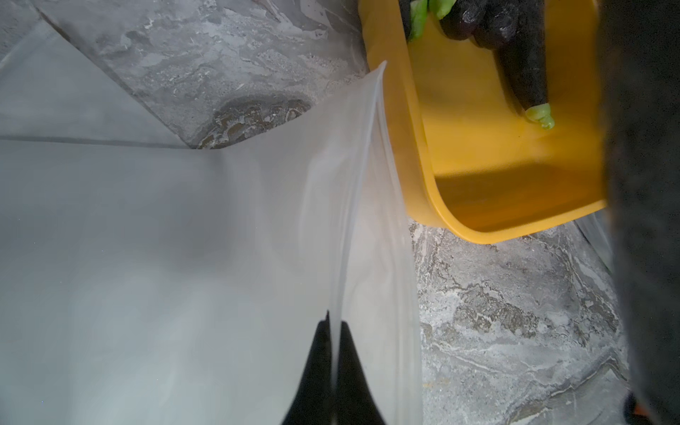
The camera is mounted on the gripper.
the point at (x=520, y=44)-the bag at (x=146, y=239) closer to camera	bag at (x=146, y=239)
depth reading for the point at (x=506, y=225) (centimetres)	18
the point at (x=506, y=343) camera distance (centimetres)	25
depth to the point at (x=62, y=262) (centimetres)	15
